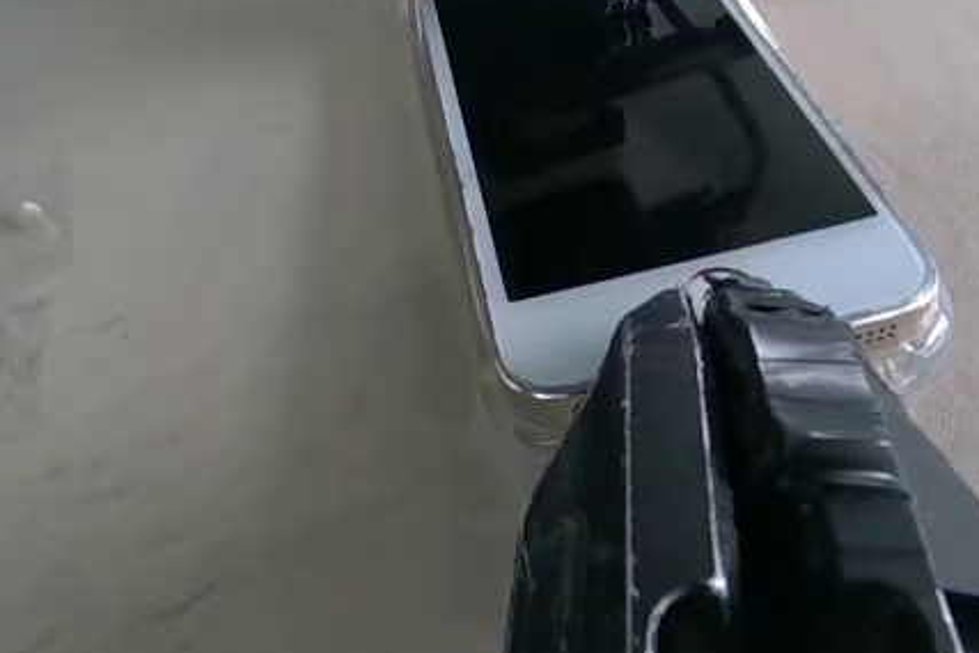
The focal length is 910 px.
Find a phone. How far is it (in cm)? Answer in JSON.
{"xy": [702, 168], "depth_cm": 13.4}
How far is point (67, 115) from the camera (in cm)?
16.8
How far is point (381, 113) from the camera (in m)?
0.161
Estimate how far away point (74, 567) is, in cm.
10.9
